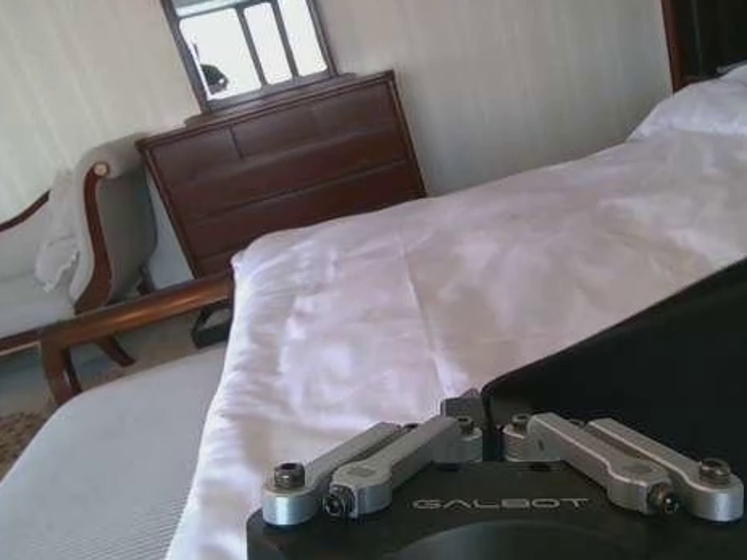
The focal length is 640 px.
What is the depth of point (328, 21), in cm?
314.4
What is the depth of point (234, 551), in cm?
53.4
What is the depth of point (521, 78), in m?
3.41
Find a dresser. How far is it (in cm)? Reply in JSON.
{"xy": [320, 152], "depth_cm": 284.1}
